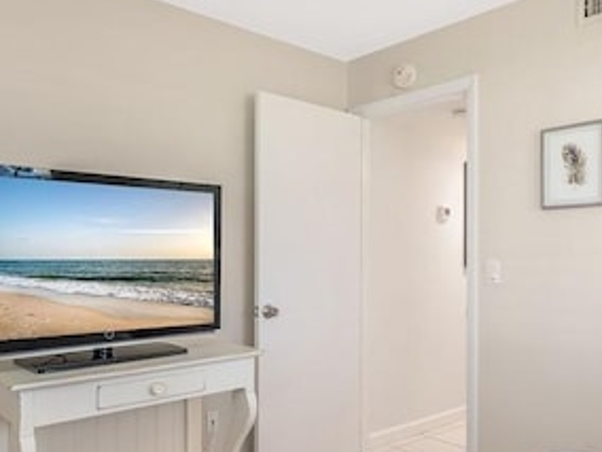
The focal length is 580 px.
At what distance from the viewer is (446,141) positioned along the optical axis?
4299mm

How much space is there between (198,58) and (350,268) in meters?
1.36

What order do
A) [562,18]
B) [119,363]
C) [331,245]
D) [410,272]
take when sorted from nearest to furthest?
[119,363], [562,18], [331,245], [410,272]

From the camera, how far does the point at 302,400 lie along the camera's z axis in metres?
3.08

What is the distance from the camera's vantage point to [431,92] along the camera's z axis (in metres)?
3.21

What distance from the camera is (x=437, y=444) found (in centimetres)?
369

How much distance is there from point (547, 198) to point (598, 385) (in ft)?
2.82

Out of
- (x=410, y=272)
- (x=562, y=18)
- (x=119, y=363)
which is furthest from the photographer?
(x=410, y=272)

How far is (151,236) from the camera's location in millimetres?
2384

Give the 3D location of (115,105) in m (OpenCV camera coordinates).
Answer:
(-0.80, -0.50, 2.66)

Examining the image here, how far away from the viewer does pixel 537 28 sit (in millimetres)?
2832

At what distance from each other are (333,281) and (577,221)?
1283 millimetres

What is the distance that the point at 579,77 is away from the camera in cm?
267

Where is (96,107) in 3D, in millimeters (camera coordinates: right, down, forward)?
(-867, -482, 2600)

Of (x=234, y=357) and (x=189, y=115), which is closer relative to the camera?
(x=234, y=357)

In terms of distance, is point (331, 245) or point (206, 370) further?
point (331, 245)

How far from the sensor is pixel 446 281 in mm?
4233

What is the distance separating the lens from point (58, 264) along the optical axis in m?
2.13

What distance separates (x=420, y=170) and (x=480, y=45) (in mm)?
1167

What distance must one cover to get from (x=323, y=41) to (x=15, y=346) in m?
2.28

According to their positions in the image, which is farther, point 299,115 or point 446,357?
point 446,357

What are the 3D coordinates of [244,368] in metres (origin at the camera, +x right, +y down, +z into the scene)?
(-0.23, 0.60, 2.38)

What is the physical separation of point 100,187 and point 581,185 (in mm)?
2007
